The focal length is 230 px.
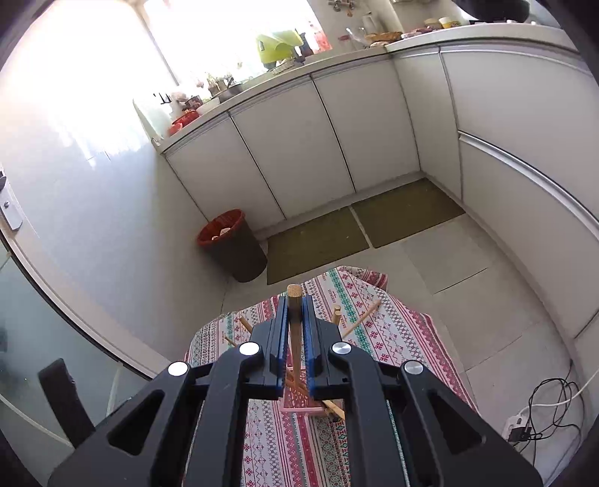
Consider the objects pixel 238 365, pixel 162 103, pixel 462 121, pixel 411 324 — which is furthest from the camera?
pixel 162 103

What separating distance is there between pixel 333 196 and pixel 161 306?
3.173ft

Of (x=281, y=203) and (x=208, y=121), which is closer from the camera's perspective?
(x=208, y=121)

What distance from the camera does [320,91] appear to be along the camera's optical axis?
33.42 inches

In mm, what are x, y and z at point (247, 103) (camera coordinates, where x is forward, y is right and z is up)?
(868, -214, 638)

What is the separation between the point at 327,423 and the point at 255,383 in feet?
1.25

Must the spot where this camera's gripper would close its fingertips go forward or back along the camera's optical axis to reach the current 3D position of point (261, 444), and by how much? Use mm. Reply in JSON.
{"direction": "forward", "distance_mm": 193}

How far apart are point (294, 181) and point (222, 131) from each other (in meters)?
0.43

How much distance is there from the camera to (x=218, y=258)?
105.4cm

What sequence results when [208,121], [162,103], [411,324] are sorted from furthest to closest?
[162,103] → [208,121] → [411,324]

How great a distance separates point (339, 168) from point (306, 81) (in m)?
0.47

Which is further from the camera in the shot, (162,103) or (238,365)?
(162,103)

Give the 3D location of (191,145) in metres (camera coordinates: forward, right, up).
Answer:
(0.959, -0.507, 0.495)

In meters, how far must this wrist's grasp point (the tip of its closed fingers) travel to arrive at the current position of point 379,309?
0.39

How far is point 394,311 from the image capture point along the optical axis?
1.454ft

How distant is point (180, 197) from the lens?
3.394 ft

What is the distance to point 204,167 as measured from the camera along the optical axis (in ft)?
3.41

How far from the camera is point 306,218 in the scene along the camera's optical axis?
127.8 centimetres

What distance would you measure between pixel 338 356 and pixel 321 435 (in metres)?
0.38

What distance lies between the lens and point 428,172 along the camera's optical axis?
102.0cm

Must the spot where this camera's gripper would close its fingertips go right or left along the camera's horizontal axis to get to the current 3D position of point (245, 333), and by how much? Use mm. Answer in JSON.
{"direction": "left", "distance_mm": 130}

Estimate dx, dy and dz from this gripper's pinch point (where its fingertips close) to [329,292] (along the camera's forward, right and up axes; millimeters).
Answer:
(415, 80, -70)

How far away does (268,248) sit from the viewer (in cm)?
128.0

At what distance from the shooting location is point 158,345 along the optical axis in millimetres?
605

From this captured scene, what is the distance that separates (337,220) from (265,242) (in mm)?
429

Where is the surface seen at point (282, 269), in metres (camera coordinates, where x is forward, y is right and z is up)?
(1.111, -0.066, -0.104)

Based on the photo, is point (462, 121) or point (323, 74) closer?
point (462, 121)
